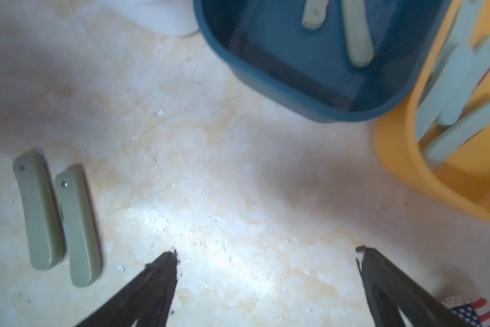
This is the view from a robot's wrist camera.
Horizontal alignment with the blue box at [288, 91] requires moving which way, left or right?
right
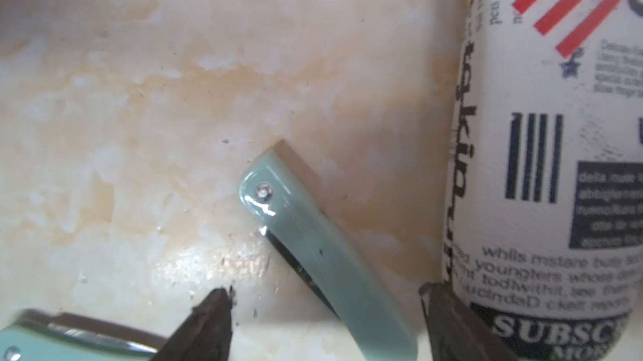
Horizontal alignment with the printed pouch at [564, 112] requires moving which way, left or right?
right
